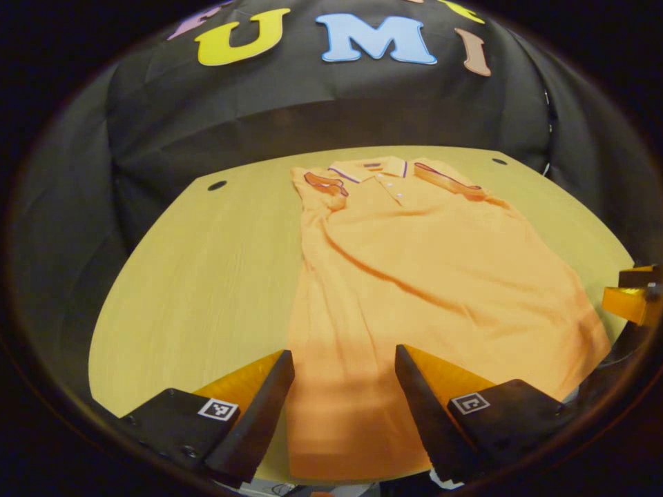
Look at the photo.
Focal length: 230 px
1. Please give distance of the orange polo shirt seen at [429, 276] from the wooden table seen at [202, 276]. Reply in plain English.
The straight-line distance between the orange polo shirt seen at [429, 276] and the wooden table seen at [202, 276] is 30cm.
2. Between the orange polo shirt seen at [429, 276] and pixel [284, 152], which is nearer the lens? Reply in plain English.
Between pixel [284, 152] and the orange polo shirt seen at [429, 276], the lens is nearest to the orange polo shirt seen at [429, 276].
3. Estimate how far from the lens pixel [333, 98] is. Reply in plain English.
Pixel [333, 98] sits 53cm from the camera.
